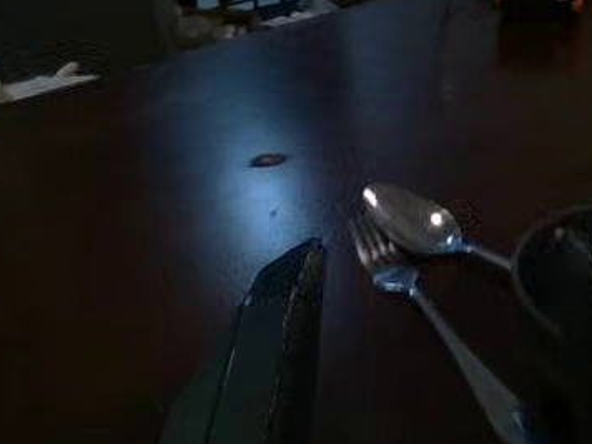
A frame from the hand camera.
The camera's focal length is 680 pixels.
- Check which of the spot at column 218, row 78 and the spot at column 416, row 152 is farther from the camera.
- The spot at column 218, row 78
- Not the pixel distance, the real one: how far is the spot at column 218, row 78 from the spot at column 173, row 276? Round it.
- About 32 centimetres
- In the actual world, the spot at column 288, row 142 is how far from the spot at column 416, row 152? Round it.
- About 11 centimetres
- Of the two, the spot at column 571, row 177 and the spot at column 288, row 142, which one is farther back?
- The spot at column 288, row 142
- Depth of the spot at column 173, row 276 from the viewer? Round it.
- About 42 centimetres
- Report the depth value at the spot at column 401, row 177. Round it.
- About 48 centimetres
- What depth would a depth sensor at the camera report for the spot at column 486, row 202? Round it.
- About 43 centimetres
